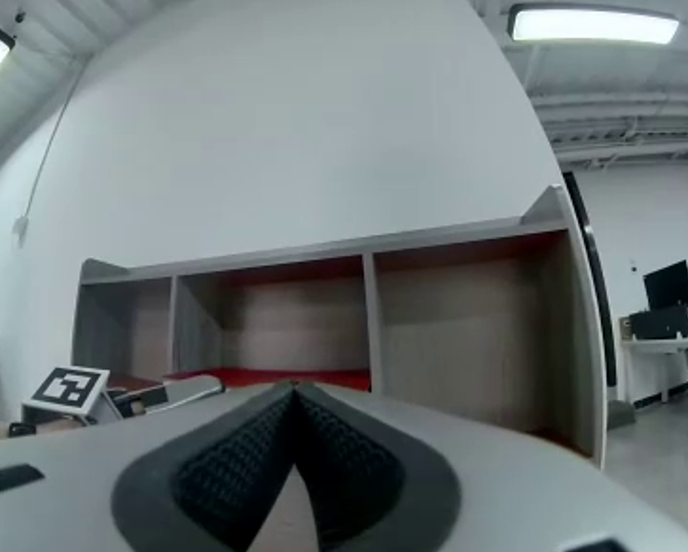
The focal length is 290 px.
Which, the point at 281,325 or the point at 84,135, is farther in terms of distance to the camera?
the point at 84,135

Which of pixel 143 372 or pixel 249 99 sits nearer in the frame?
pixel 143 372

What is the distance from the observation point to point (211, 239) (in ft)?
1.802

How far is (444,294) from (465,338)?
0.071 meters

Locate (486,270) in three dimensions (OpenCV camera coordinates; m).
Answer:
(0.217, -0.006, 0.426)

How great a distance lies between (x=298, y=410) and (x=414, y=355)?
352 mm

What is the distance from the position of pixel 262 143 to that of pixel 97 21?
1.690m

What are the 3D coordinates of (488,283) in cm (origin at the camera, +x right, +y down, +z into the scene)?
(21.8, 1.3, 42.3)

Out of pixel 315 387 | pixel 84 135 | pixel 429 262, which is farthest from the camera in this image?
pixel 84 135

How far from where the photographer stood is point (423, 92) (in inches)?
20.20

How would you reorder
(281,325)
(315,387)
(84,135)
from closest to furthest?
(315,387)
(281,325)
(84,135)

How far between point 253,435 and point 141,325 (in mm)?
627

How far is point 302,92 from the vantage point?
0.576m

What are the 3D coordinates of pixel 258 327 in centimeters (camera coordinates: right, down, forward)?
(-14.8, 9.2, 48.6)

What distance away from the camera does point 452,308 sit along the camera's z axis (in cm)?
42.8

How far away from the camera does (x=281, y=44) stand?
2.066 feet

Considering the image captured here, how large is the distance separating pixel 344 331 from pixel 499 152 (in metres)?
0.408

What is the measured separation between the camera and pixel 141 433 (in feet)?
0.204

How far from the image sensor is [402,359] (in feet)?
1.411

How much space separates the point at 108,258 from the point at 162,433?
2.652 ft

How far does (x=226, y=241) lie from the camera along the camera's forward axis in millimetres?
540

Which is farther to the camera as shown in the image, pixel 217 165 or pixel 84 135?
pixel 84 135

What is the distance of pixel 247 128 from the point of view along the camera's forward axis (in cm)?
58.9
